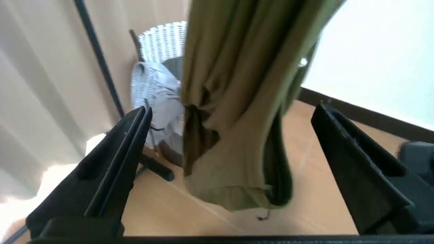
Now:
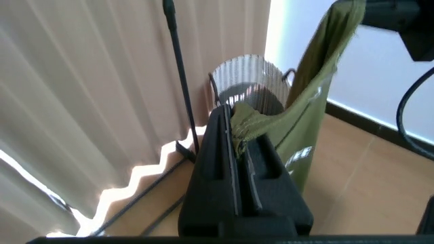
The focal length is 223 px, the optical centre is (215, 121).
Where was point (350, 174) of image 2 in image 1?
[306, 149]
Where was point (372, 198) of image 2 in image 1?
[330, 171]
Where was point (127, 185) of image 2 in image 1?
[34, 195]
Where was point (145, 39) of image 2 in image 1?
out of view
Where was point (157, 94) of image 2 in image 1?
[67, 67]
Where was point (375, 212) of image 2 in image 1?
[334, 185]
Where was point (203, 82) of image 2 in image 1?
[133, 56]
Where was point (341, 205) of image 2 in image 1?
[300, 183]
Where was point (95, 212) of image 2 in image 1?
out of view
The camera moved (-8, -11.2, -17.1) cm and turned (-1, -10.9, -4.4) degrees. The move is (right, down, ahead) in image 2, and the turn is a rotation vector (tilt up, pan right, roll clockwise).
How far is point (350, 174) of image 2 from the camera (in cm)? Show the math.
Match in image 1: (306, 149)
Lens distortion: small
Without the rotation = (306, 149) rotated by (1, 10.9, 4.4) degrees = (357, 157)
Disparity in y = 157 - 174 = -17 px
Pixels from centre = 157 - 121 = 36 px
Depth = (focal length * move down - pixels from centre * move ahead) / disparity = (223 * (-11.2) - 36 * (-17.1)) / (-17) = (-2497.6 - (-615.6)) / (-17) = -1882 / (-17) = 110.7 cm
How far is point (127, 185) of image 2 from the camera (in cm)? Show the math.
Match in image 1: (34, 195)
Lens distortion: small
Without the rotation = (34, 195) rotated by (1, 10.9, 4.4) degrees = (92, 171)
Disparity in x = 92 - 127 = -35 px
Pixels from centre = 92 - 215 = -123 px
Depth = (focal length * move right - pixels from centre * move ahead) / disparity = (223 * (-8) - (-123) * (-17.1)) / (-35) = (-1784 - 2103.3) / (-35) = -3887.3 / (-35) = 111.1 cm
